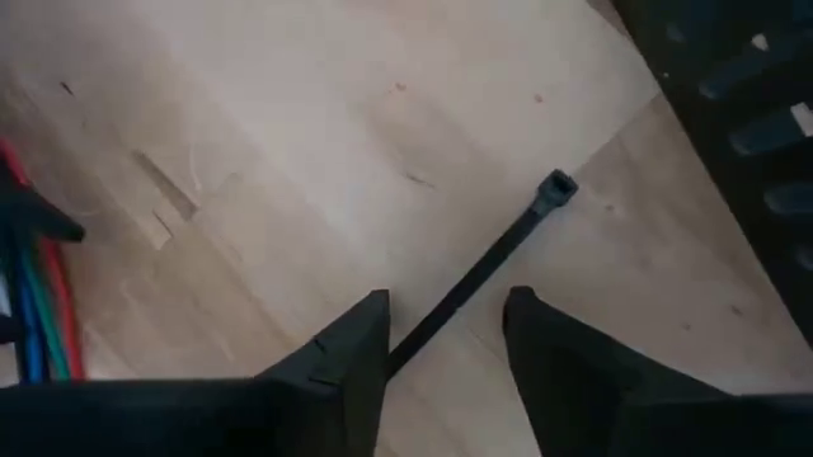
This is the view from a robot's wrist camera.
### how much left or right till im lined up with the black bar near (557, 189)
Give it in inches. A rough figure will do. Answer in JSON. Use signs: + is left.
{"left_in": -1}

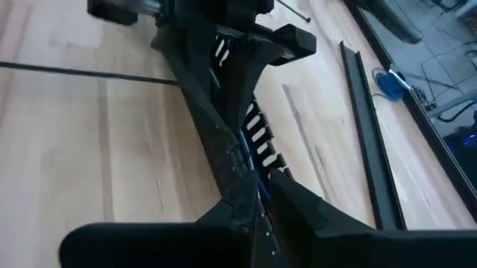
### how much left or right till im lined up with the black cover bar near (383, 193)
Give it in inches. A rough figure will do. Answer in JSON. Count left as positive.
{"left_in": -8}

